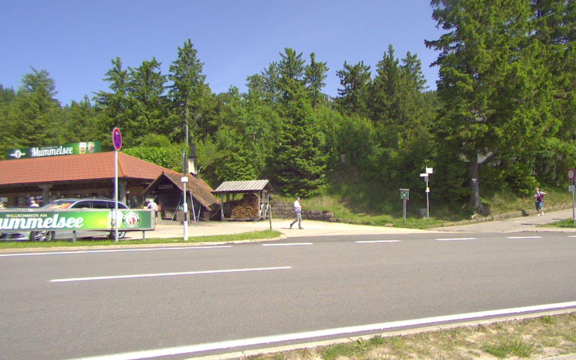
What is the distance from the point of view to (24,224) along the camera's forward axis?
10.2 m

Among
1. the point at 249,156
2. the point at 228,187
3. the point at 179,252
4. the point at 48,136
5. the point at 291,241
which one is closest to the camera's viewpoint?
the point at 179,252

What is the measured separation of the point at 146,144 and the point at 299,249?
38309 mm

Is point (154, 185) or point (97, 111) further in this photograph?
point (97, 111)

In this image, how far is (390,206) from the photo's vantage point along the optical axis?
1014 inches

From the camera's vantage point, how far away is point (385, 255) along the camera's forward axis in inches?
326

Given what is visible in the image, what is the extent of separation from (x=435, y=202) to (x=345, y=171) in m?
7.67

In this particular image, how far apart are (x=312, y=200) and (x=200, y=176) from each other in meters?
13.6

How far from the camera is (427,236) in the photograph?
40.2ft

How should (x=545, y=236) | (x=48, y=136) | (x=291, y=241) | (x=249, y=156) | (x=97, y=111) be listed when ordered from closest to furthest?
(x=291, y=241) → (x=545, y=236) → (x=249, y=156) → (x=48, y=136) → (x=97, y=111)

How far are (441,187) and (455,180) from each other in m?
1.05

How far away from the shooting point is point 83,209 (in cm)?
1066

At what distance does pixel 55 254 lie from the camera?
28.1ft

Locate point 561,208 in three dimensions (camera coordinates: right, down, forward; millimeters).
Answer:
(17785, 1785, 23911)

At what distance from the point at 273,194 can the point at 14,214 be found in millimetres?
20489

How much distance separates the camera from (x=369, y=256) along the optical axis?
322 inches

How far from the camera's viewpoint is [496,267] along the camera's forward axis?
714 cm

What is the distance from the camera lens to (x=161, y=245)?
33.2ft

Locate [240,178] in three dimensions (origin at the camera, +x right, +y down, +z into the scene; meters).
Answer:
(-3.53, -0.11, 28.61)

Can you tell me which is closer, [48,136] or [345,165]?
[345,165]

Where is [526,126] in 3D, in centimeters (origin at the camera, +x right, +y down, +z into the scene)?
(1277, -272, 1986)

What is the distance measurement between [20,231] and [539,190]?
26403 mm

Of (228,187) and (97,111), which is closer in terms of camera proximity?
(228,187)
